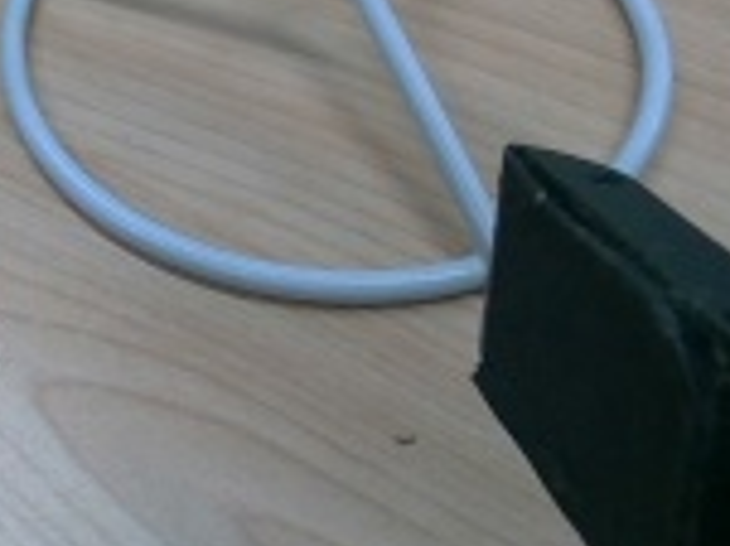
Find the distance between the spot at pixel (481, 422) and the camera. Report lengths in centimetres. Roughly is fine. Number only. 17
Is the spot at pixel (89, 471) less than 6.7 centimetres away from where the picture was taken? No.
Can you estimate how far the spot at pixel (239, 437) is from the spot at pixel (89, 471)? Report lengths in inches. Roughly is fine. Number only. 1
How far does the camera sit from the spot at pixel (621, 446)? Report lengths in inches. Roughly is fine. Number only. 3
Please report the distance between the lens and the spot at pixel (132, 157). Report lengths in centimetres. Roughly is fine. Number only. 20
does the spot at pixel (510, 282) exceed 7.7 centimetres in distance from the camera Yes.
